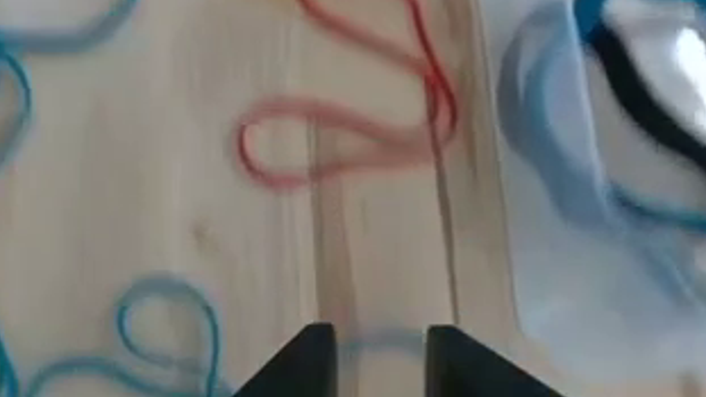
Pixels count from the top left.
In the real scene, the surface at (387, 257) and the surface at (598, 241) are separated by 76 millimetres, point to point.
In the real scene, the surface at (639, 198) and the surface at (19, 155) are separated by 207 millimetres, point to point.
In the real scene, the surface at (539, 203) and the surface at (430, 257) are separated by 47 millimetres, point to point.
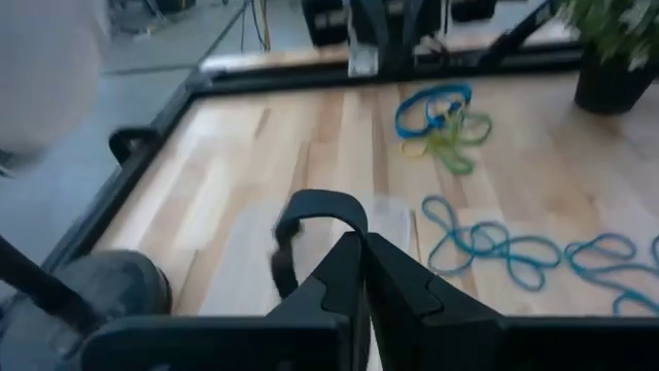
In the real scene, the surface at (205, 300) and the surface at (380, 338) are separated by 272 millimetres, point to point.
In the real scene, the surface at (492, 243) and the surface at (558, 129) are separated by 215 millimetres, point to point.
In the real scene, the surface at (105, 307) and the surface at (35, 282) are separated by 57 millimetres, point to point.
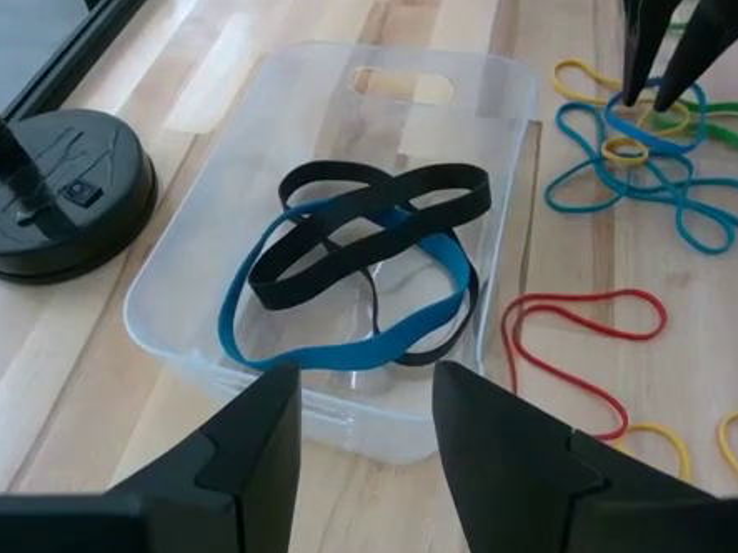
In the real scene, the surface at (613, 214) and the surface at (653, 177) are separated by 39 millimetres, point to point.
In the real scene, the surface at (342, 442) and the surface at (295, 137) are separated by 215 millimetres, point to point.
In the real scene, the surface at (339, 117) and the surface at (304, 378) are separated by 198 millimetres, point to point.
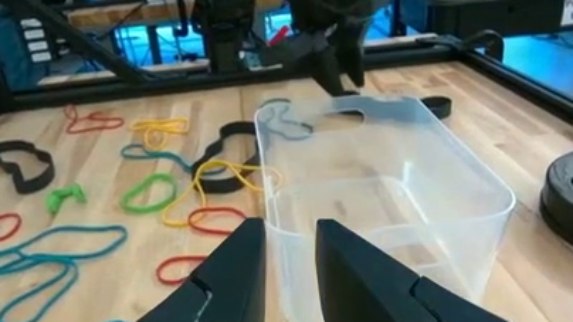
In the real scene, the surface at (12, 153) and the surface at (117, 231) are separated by 263 millimetres, point to point.
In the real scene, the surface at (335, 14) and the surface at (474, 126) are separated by 199 millimetres, point to point.
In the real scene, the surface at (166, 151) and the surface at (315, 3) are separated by 230 millimetres, point to point.
